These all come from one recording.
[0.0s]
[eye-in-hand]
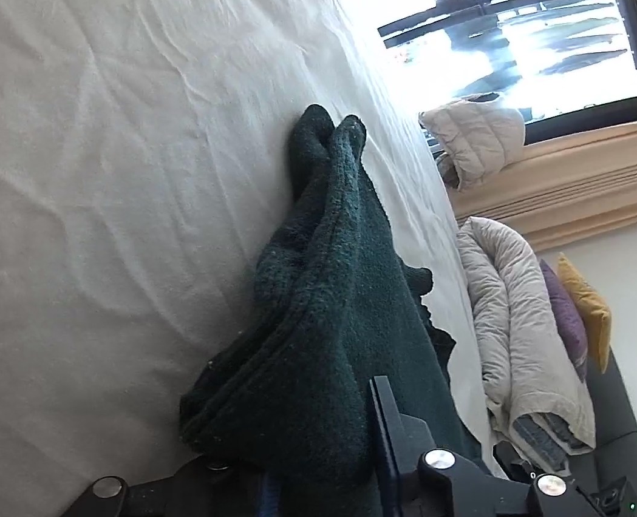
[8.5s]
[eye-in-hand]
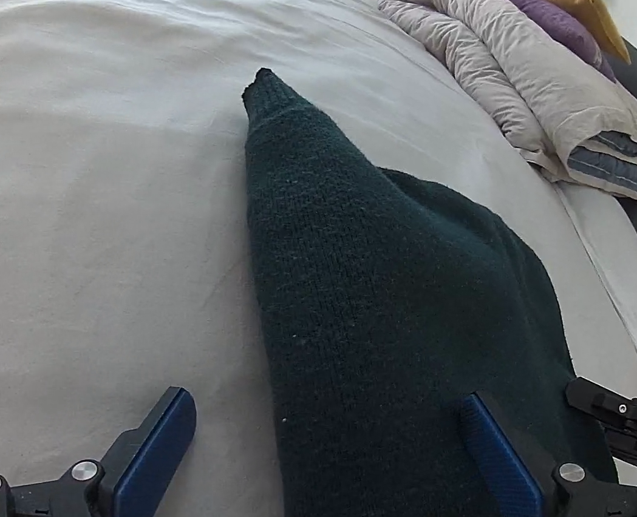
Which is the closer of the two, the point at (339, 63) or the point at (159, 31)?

The point at (159, 31) is closer.

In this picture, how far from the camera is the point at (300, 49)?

Its depth is about 27.9 cm.

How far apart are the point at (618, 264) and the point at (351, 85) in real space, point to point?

My estimate is 87.5 cm.

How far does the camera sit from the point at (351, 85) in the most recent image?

That's 28.5 cm.

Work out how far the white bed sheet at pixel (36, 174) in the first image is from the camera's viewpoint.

Depth: 7.2 cm.

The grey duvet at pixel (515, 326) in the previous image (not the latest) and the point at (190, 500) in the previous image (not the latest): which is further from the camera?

The more distant is the grey duvet at pixel (515, 326) in the previous image (not the latest).

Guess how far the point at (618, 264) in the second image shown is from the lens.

73.0 cm, roughly.

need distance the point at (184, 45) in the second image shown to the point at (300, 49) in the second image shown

roughly 12.1 cm

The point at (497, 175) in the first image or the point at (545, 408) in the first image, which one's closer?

The point at (545, 408) in the first image, I think.

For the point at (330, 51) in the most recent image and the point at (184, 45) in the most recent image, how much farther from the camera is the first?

13.1 cm behind.

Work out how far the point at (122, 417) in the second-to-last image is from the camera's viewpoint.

The depth is 8.0 cm.

